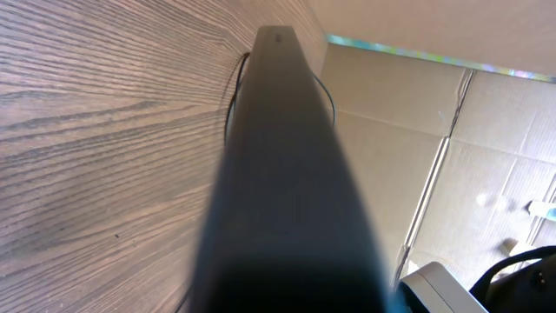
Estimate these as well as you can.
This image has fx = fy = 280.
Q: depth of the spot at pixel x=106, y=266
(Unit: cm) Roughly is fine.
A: It's roughly 28 centimeters from the lens.
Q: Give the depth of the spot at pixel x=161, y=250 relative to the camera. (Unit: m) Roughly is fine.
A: Roughly 0.37 meters.
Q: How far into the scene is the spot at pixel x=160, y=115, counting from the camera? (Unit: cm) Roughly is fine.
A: Close to 30 centimeters.
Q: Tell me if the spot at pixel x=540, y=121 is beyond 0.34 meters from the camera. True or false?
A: True.
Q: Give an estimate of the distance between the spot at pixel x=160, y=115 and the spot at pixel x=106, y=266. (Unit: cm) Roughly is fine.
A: I get 16 centimeters.
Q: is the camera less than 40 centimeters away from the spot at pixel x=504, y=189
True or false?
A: False.
